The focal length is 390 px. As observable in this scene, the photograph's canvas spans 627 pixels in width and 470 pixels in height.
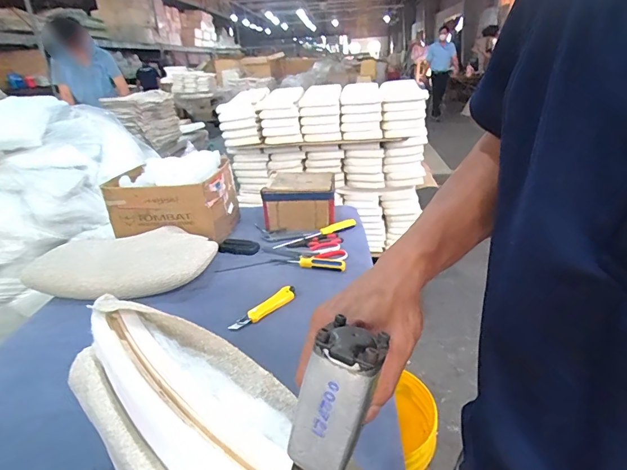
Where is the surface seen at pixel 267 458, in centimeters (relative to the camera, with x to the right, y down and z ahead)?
(-3.7, 17.9, 31.5)

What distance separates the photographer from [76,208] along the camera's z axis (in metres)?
1.59

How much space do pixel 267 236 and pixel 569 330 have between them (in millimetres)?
961

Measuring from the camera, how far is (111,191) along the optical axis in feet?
3.48

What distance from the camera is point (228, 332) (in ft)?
2.50

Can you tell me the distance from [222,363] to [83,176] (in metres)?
1.54

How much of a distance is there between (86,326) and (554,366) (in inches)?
33.46

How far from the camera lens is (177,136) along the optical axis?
2.67 m

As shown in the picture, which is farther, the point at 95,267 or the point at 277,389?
the point at 95,267

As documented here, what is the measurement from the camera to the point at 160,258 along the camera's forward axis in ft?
3.06

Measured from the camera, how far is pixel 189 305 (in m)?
0.85

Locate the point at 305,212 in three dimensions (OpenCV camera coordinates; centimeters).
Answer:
(-2.5, -6.9, 118.9)

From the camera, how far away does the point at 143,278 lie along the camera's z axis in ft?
2.84

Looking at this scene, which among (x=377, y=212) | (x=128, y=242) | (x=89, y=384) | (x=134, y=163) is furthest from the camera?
(x=377, y=212)

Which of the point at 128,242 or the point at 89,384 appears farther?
the point at 128,242

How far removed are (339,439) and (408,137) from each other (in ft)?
6.36

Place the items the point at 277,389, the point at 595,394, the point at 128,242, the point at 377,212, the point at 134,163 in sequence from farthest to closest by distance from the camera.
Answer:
the point at 377,212 → the point at 134,163 → the point at 128,242 → the point at 277,389 → the point at 595,394

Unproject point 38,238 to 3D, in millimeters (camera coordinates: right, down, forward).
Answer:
(-1072, 14, 1534)

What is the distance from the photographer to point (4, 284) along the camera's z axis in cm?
155.9

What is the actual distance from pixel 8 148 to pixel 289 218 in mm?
1309

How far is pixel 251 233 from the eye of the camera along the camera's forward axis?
1.20 meters

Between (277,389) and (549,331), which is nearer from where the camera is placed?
(549,331)

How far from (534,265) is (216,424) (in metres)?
0.29
